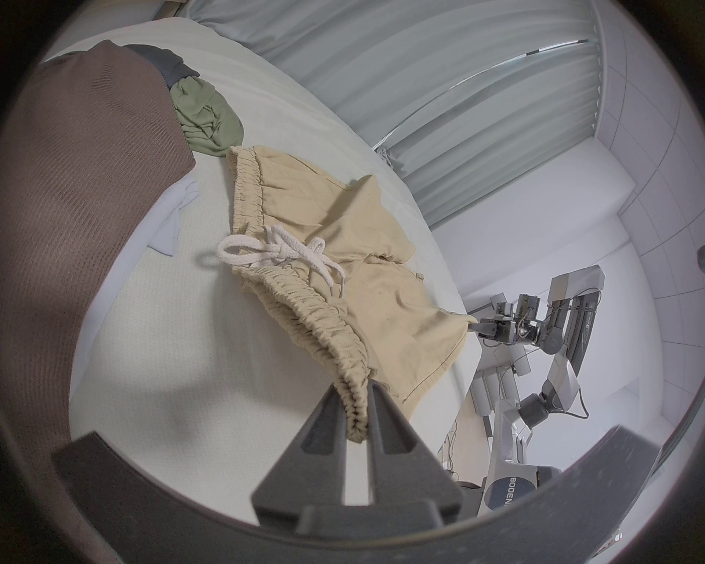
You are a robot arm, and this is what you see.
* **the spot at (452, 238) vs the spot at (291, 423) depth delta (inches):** 75.3
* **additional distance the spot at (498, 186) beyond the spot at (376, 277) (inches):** 52.4
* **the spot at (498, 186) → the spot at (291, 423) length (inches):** 99.9
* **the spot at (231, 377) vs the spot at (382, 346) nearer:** spot at (231, 377)
